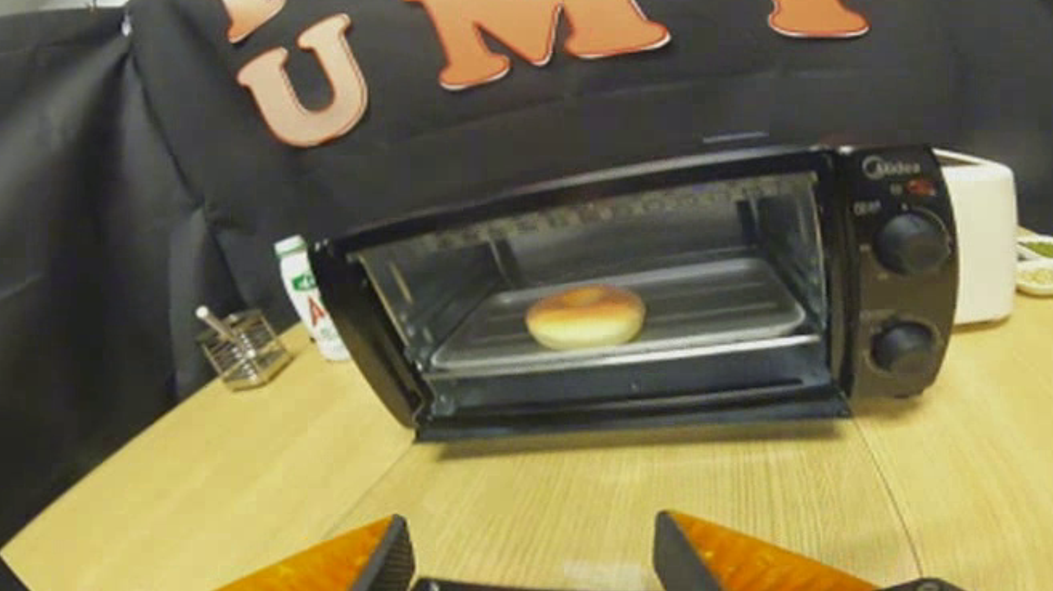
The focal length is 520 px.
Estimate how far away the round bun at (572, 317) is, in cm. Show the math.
True size ≈ 8.1 cm
Edges: (524, 321), (644, 312)
Size in pixels = √((644 - 524)² + (321 - 312)²) = 120 px
Distance = focal length × true size / size in pixels = 520 × 8.1 / 120 = 35.1 cm
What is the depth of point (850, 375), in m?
0.262
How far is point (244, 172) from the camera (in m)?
0.952
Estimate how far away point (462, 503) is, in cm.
32.5
